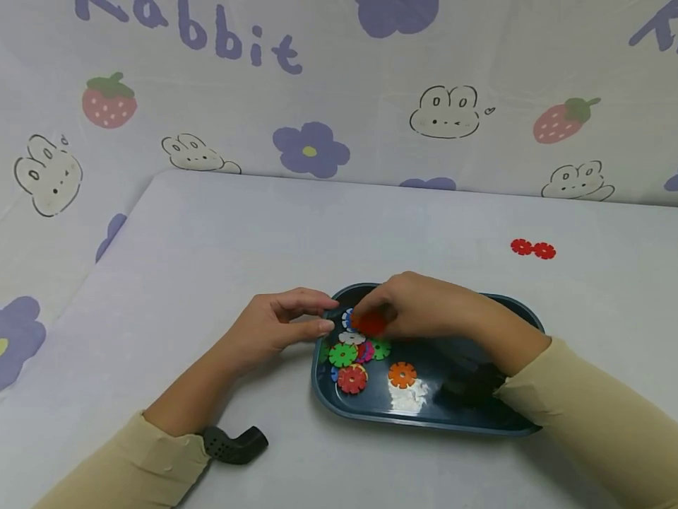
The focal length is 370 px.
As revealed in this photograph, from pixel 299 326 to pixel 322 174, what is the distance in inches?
13.06

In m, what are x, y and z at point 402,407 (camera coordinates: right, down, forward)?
(0.071, 0.186, 0.398)

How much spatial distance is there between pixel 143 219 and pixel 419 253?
17.06 inches

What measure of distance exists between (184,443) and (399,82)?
19.62 inches

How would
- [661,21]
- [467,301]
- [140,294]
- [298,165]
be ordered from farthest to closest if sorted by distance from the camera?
[298,165] > [140,294] > [661,21] > [467,301]

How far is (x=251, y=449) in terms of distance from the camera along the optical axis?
375mm

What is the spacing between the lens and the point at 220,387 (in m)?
0.38

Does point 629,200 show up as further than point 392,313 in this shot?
Yes

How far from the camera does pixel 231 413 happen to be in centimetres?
41.1

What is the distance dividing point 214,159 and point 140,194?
0.13 meters

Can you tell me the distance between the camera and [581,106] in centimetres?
45.0

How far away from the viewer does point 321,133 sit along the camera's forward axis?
556 mm

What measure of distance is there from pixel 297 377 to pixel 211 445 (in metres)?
0.11

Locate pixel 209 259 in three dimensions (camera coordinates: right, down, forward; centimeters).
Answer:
(-19.3, 0.8, 57.8)

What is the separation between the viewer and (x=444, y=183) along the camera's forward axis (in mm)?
603

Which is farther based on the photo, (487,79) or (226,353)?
(487,79)

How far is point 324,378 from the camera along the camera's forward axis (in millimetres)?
427

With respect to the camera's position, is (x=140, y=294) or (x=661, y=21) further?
(x=140, y=294)

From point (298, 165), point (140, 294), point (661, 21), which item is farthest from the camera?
point (298, 165)

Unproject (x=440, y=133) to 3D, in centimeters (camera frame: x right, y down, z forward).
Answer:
(14.7, -19.2, 51.5)

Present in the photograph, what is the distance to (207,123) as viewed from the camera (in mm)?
579

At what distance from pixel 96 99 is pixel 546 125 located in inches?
23.77

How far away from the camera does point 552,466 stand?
1.190 feet
